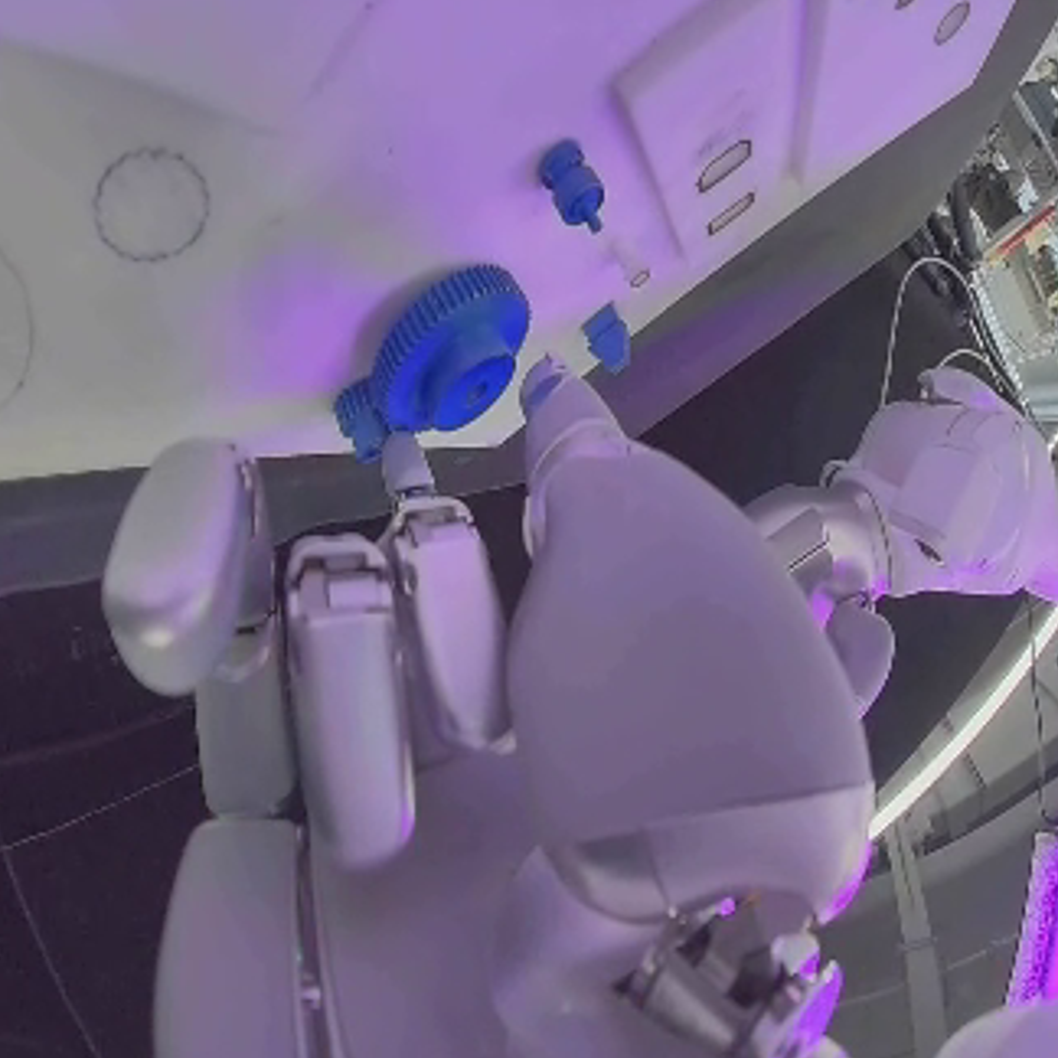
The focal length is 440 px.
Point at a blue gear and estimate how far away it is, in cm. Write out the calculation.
Pixel: (452, 357)
Edges: (386, 418), (518, 286)
Size in pixels = sqrt((518 - 386)^2 + (418 - 286)^2) = 187 px
Real size ≈ 5.7 cm
Distance from the camera = focal length * real size / size in pixels = 440 * 5.7 / 187 = 13.4 cm
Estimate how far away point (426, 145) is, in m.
0.088
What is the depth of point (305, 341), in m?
0.121
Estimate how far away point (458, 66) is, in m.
0.074
